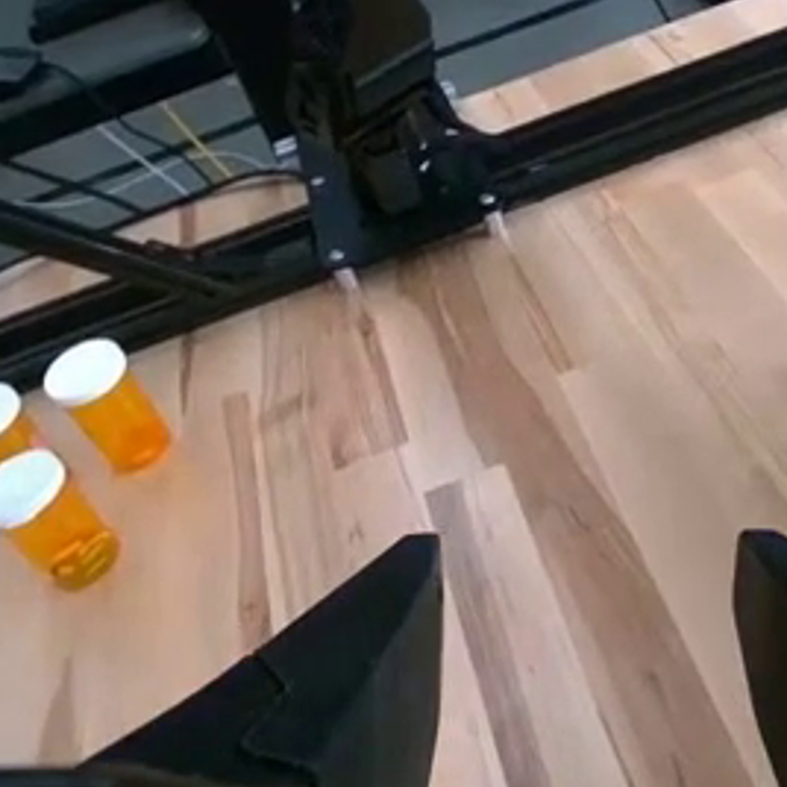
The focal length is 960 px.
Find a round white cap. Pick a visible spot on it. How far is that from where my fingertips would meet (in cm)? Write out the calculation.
Where the fingertips would meet: at (611, 569), depth: about 10.9 cm
Round white cap: at (89, 371), depth: about 52.6 cm
Ahead = object depth - fingertip depth = 52.6 - 10.9 = 41.7 cm
Right of the fingertips: about -24.7 cm
Down from the fingertips: about -3.8 cm
Distance = sqrt(ahead^2 + right^2 + down^2) = sqrt(41.7^2 + (-24.7)^2 + (-3.8)^2) = 48.6 cm
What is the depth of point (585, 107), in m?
0.689
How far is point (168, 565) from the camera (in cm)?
49.7
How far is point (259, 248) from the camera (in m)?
0.668
